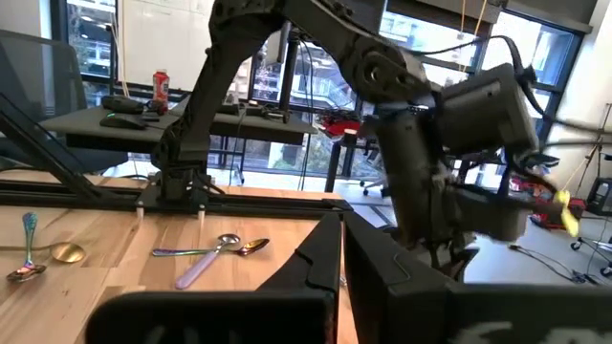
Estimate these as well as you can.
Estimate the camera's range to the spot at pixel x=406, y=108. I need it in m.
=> around 0.29 meters
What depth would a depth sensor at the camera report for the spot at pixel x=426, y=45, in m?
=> around 3.62 meters
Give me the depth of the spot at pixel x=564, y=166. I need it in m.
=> around 4.42 meters
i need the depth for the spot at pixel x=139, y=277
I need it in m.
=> around 0.40 meters
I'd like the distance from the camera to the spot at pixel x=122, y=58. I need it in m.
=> around 2.67 meters
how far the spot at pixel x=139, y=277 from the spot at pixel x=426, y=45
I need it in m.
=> around 3.94 meters
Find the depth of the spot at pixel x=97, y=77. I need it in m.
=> around 2.79 meters
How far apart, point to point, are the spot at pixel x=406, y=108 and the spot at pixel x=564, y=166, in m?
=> around 5.45 meters
